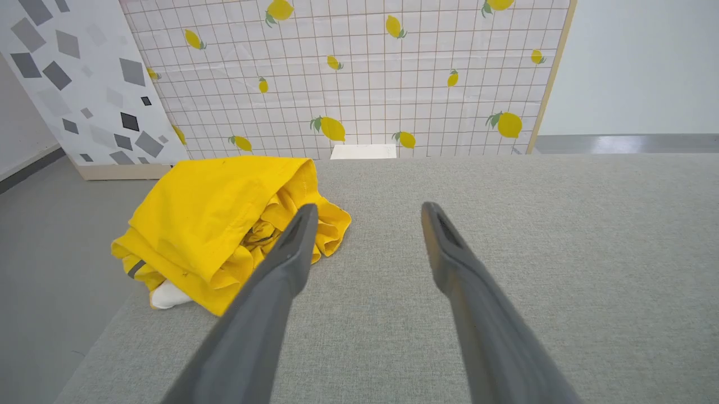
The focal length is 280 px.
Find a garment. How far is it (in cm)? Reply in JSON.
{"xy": [213, 215], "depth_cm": 24.1}
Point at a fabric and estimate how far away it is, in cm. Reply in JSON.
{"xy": [587, 228], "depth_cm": 29.5}
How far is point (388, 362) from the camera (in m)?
0.207
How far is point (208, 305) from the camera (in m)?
0.238
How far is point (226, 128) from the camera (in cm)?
99.3
